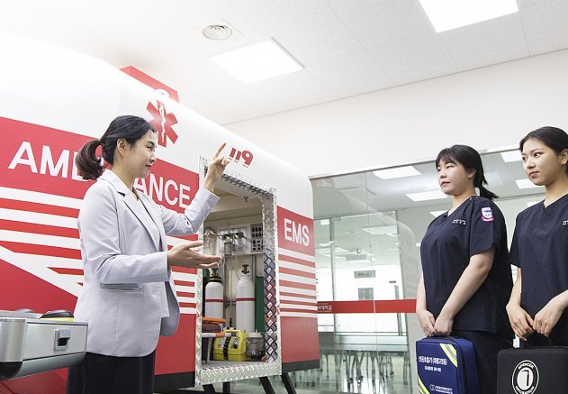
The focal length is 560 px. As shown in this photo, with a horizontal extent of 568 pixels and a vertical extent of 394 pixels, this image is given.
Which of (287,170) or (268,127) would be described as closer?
(287,170)

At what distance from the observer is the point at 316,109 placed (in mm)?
6288

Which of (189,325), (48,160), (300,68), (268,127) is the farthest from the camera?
(268,127)

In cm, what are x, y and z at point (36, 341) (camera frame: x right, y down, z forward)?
(-44, 25, 102)

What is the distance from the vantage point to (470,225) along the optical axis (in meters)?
2.23

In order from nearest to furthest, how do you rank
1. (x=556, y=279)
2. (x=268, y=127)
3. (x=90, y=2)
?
1. (x=556, y=279)
2. (x=90, y=2)
3. (x=268, y=127)

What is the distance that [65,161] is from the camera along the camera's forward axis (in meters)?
2.65

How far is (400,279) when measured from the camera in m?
5.49

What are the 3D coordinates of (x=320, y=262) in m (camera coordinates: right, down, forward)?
(0.36, 0.65, 5.86)

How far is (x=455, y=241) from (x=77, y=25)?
3682 millimetres

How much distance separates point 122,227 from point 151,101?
1.43m

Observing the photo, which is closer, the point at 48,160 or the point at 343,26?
the point at 48,160

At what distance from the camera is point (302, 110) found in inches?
251

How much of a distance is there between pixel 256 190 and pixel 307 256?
3.26 feet

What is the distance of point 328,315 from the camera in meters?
5.74

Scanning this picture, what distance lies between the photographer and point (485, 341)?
84.3 inches

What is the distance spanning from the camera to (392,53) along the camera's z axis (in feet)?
17.0

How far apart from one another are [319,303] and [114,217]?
4.21m

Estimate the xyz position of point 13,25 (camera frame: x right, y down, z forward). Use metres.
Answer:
(-2.27, -1.43, 4.52)

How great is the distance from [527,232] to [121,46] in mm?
3983

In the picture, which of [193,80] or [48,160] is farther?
[193,80]

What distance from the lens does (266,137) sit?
6.54m

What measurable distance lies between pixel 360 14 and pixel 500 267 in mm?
2880
